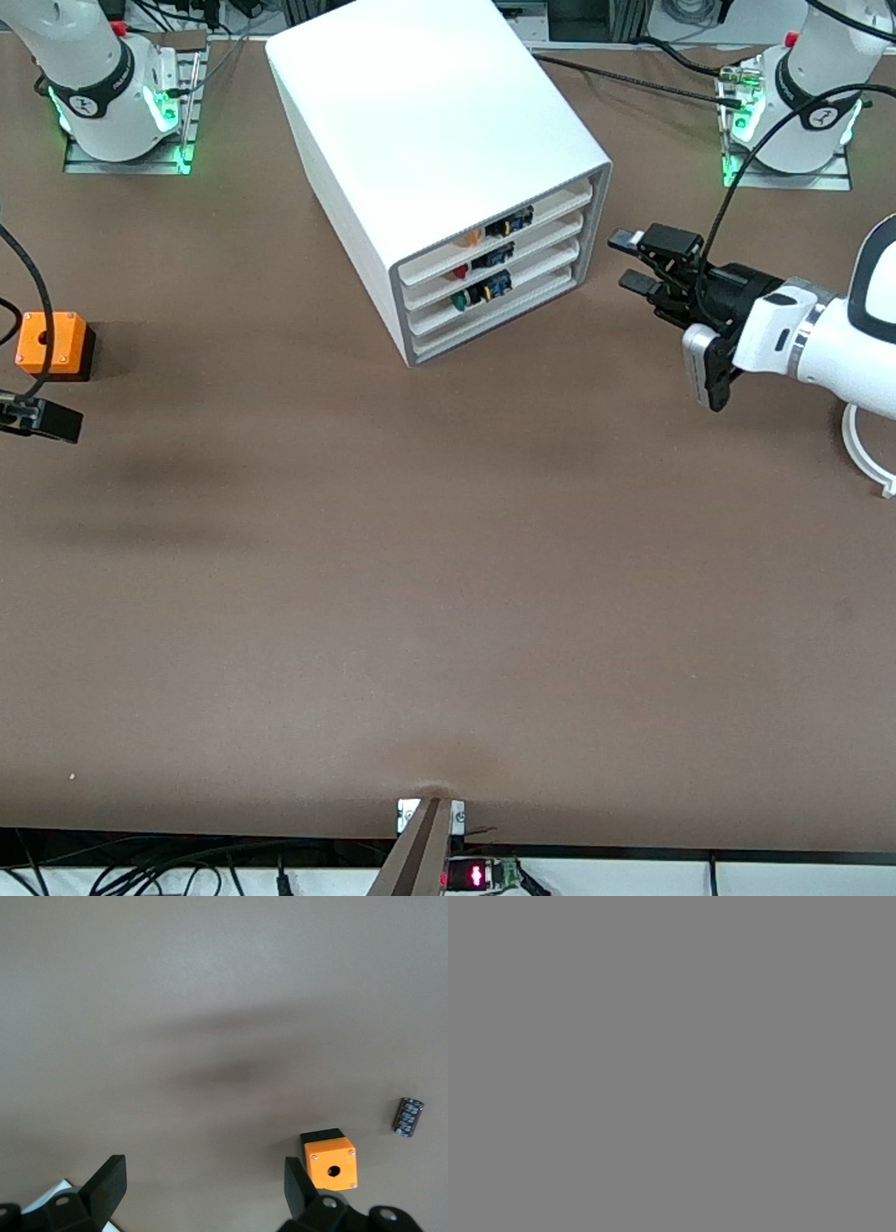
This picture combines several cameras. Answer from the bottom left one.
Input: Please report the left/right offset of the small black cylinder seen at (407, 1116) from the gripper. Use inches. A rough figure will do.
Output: The off-center distance of the small black cylinder seen at (407, 1116) from the gripper centerline is 13 in to the right.
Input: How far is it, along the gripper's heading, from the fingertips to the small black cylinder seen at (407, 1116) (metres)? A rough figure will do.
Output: The axial distance from the jaws to the small black cylinder seen at (407, 1116) is 0.28 m.
